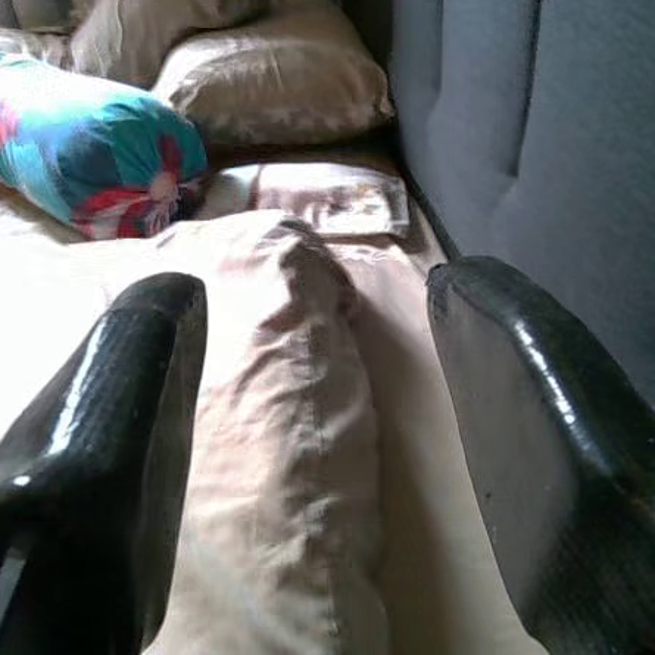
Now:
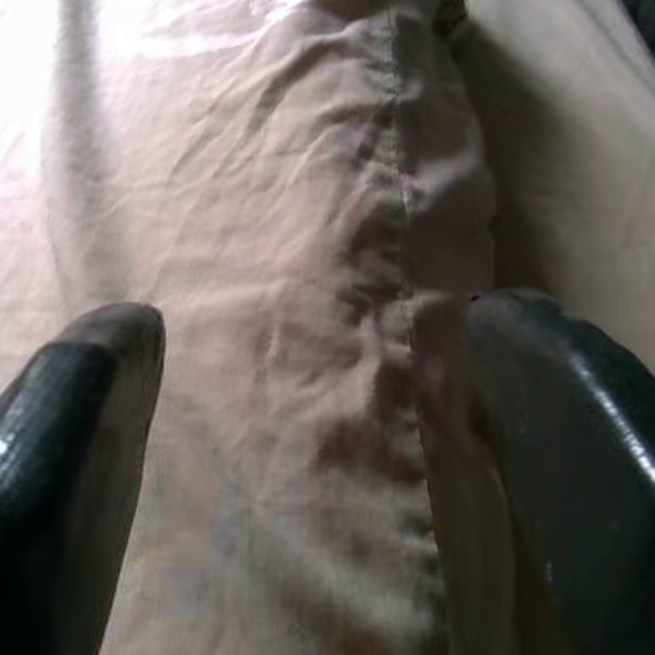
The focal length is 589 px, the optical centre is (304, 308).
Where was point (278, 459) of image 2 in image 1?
[260, 587]
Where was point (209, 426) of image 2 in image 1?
[226, 574]
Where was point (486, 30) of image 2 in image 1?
[372, 304]
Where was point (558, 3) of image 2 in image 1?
[417, 283]
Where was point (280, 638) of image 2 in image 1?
out of view
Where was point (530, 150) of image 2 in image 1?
[402, 388]
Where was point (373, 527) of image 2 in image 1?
[305, 616]
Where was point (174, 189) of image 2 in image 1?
[190, 444]
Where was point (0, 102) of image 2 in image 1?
hidden
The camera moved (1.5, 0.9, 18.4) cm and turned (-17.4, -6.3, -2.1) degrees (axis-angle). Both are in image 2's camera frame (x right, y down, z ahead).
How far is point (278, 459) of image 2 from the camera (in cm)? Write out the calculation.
Match in image 1: (260, 587)
Lens distortion: small
Corrected for the turn = (260, 587) rotated by (17.4, 6.3, 2.1) degrees = (320, 389)
Disparity in y = 389 − 459 = -70 px
Pixels from centre = 389 − 308 = 81 px
Depth = (focal length × move down − pixels from centre × move ahead) ÷ disparity = (589 × 0.9 − 81 × 18.4) ÷ (-70) = (530.1 − 1490.4) ÷ (-70) = -960.3 ÷ (-70) = 13.7 cm
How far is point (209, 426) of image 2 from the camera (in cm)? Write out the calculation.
Match in image 1: (226, 574)
Lens distortion: small
Corrected for the turn = (226, 574) rotated by (17.4, 6.3, 2.1) degrees = (290, 376)
Disparity in x = 290 − 209 = 81 px
Pixels from centre = 290 − 304 = -14 px
Depth = (focal length × move right − pixels from centre × move ahead) ÷ disparity = (589 × 1.5 − (-14) × 18.4) ÷ 81 = (883.5 − (-257.6)) ÷ 81 = 1141.1 ÷ 81 = 14.1 cm
